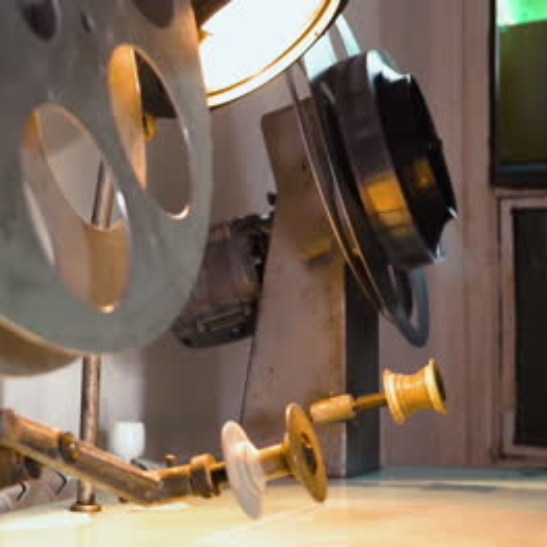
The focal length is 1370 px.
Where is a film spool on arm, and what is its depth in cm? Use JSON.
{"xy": [173, 479], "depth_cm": 87.3}
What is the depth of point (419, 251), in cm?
136.6
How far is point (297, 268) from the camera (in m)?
1.484
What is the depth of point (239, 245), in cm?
150.9
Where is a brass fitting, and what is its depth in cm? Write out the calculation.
Location: (392, 398)
Edge pixels: (311, 415), (444, 386)
Apparent size = √((444 − 311)² + (415 − 386)²) = 136 px
Physical size ≈ 11.1 cm
Depth = focal length × physical size / apparent size = 1370 × 11.1 / 136 = 111.8 cm
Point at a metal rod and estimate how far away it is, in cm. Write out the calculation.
Location: (94, 361)
Edge pixels: (81, 510), (102, 162)
Apparent size = √((102 − 81)² + (510 − 162)²) = 349 px
Physical size ≈ 27.7 cm
Depth = focal length × physical size / apparent size = 1370 × 27.7 / 349 = 108.7 cm
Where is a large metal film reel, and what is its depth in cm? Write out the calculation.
Location: (359, 187)
Edge pixels: (326, 42), (421, 344)
Apparent size = √((421 − 326)² + (344 − 42)²) = 317 px
Physical size ≈ 30.8 cm
Depth = focal length × physical size / apparent size = 1370 × 30.8 / 317 = 133.1 cm
